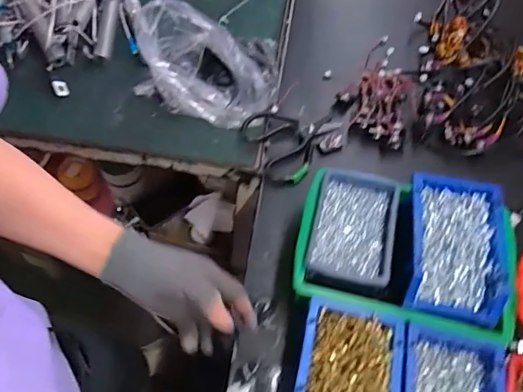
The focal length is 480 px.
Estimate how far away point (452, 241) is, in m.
0.524
